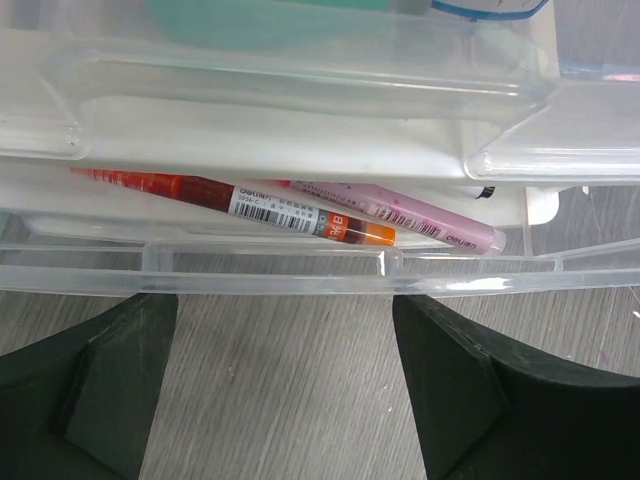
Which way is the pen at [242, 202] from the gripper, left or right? Left.
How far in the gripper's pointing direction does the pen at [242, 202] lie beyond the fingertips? 0.6 in.
